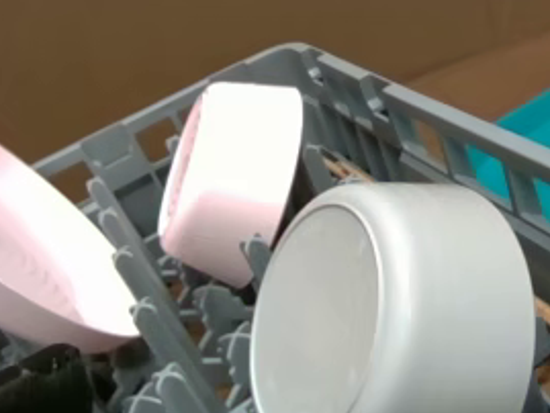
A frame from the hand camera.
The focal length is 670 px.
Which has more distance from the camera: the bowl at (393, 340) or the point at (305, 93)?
The point at (305, 93), it's more distant.
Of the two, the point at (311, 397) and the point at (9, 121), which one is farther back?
The point at (9, 121) is the more distant one.
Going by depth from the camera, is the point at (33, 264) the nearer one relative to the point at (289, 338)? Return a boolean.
False
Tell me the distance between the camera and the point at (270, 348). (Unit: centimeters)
24.9 cm, roughly.
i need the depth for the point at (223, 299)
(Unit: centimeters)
It's about 38.1 cm away.
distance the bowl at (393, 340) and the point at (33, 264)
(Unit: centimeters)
Best guess: 25.1 cm.
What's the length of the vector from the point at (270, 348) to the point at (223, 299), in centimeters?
Roughly 13.4 cm.
